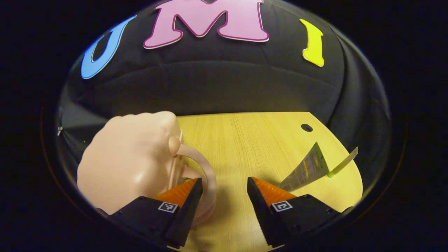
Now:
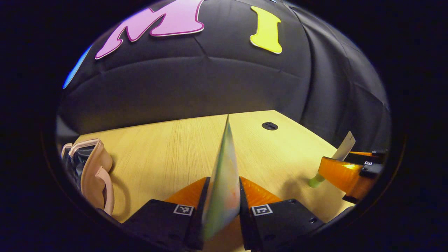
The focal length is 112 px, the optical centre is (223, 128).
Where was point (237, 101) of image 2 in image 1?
[285, 103]
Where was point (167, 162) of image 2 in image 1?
[238, 151]
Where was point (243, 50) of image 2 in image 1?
[296, 63]
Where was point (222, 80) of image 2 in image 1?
[278, 85]
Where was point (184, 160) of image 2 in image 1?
[251, 149]
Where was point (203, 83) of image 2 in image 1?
[264, 86]
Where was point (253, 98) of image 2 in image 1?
[296, 102]
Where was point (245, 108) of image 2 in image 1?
[289, 109]
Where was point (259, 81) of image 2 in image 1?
[303, 88]
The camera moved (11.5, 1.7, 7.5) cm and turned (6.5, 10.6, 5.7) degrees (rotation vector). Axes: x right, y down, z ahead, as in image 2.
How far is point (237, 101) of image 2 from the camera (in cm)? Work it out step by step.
In image 1: (285, 103)
Lens distortion: too large to triangulate
Depth ≈ 37.7 cm
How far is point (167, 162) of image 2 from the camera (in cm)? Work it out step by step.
In image 1: (238, 151)
Lens distortion: too large to triangulate
Depth ≈ 21.1 cm
